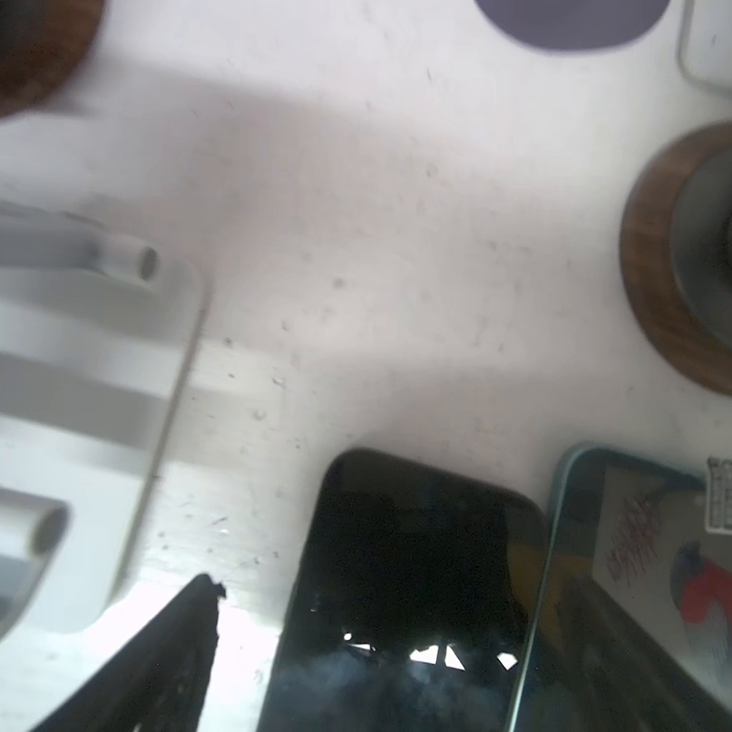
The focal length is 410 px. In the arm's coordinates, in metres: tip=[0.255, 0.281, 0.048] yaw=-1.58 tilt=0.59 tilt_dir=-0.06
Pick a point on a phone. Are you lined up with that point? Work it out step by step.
Phone: at (405, 634)
Where the gripper would land: (390, 551)
Gap right in the image: about 0.005 m
Gap up in the image: about -0.022 m
Image right, in the arm's axes = (cos(yaw), sin(yaw)) = (cos(-1.58), sin(-1.58)) = (-0.009, -1.000)
Image up, in the arm's axes = (-sin(yaw), cos(yaw)) = (1.000, -0.009)
Move = gap right * image right + gap up * image up = 0.005 * (-0.009, -1.000) + (-0.022) * (1.000, -0.009) = (-0.022, -0.005) m
Target = tip + move = (0.255, 0.281) + (-0.022, -0.005) = (0.233, 0.276) m
Distance to move = sqrt((-0.022)^2 + (-0.005)^2) = 0.023 m
Lined up (within 0.02 m)? 0.023 >= 0.02, so no
